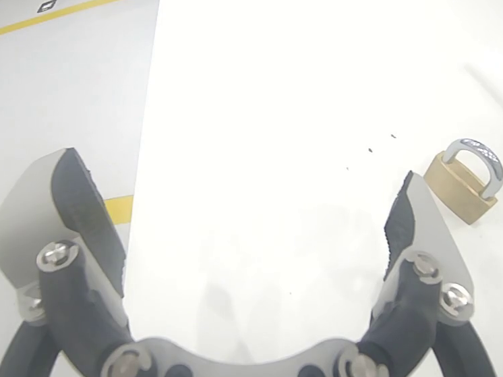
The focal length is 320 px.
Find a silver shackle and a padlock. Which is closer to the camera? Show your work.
Silver shackle: pixel (495, 168), depth ≈ 17.5 cm
Padlock: pixel (450, 178), depth ≈ 21.0 cm
Depths: 17.5 < 21.0
Closer: silver shackle
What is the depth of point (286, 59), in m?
0.335
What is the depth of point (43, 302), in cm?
7.2
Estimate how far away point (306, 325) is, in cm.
20.5
